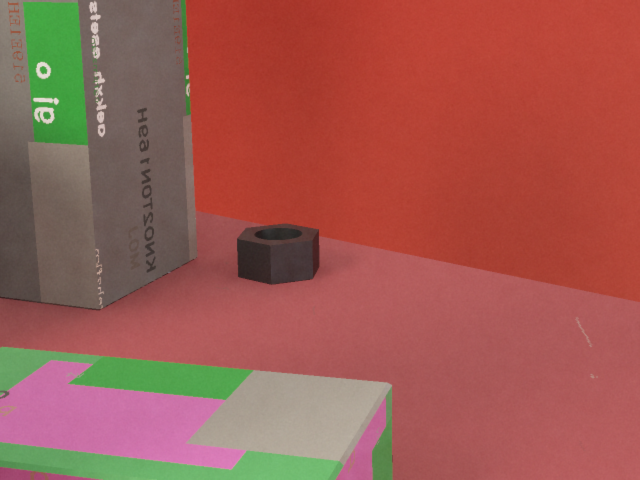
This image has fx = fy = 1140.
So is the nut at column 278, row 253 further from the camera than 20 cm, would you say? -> Yep.
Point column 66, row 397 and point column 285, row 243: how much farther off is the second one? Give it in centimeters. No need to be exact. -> 15 cm.
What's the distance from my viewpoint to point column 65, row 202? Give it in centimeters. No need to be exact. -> 35 cm.
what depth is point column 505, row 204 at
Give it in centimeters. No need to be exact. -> 68 cm.
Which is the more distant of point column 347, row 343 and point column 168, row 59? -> Point column 168, row 59.
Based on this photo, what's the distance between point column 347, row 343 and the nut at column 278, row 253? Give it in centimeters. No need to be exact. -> 6 cm.
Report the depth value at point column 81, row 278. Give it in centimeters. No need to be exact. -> 35 cm.
